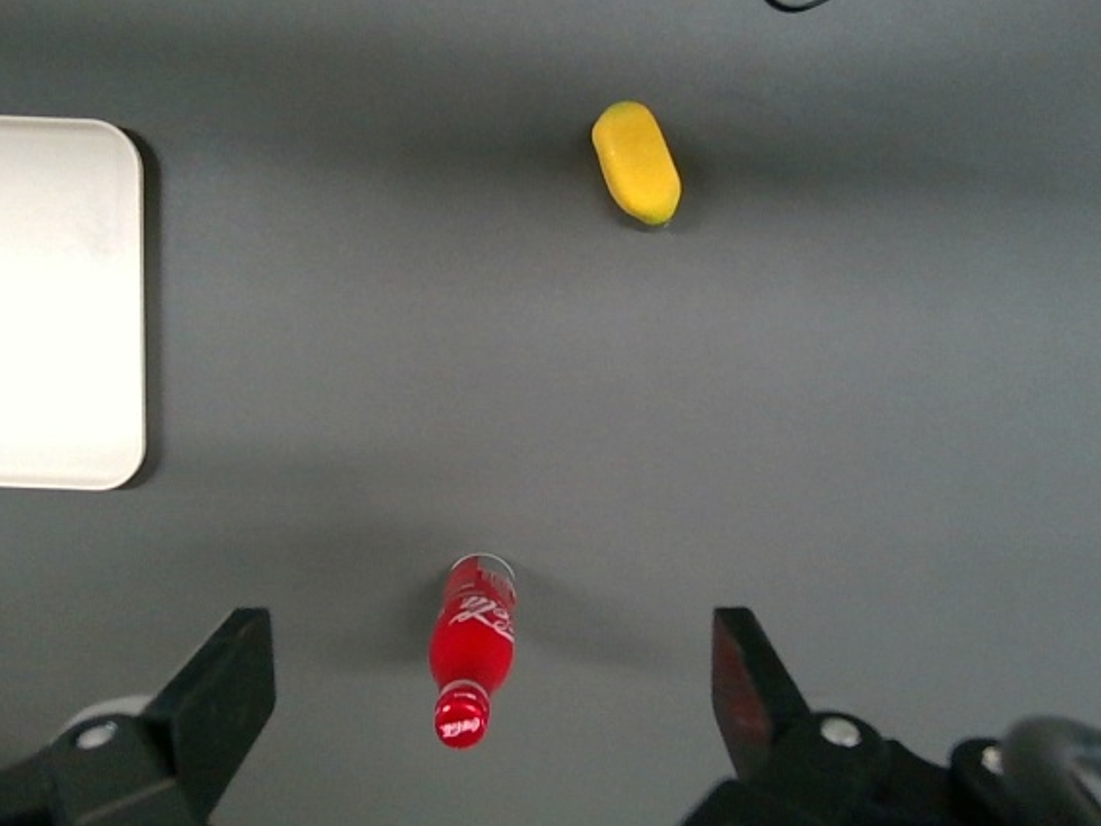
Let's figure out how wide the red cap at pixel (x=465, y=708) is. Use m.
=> 0.028
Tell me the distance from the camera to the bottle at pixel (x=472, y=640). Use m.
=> 0.450
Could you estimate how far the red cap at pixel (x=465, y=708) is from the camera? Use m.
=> 0.396
